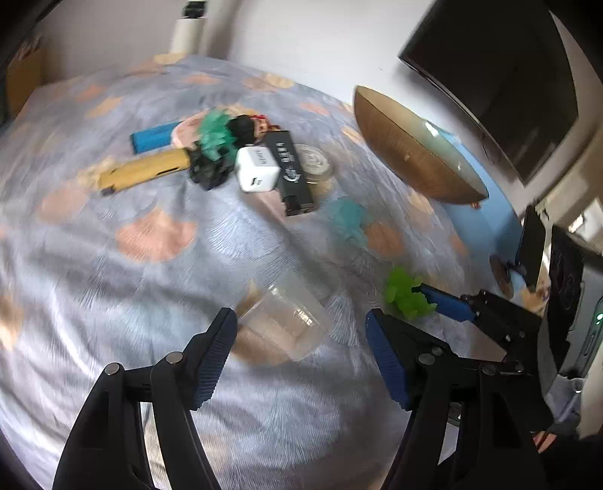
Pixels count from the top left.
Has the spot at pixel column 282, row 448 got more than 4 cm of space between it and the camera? Yes.
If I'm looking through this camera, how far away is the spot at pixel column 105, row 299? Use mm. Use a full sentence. From the lens, the spot at pixel column 105, row 299 is about 94 mm away.
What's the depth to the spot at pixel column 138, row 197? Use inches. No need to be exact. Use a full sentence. The estimated depth of the spot at pixel column 138, row 197 from the camera is 5 in.
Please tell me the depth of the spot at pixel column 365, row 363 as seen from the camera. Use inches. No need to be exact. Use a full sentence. The spot at pixel column 365, row 363 is at a depth of 5 in.
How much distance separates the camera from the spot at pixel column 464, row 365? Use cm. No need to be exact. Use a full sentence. Along the camera's viewing axis, the spot at pixel column 464, row 365 is 6 cm out.
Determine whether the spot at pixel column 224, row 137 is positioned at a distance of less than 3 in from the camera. No.
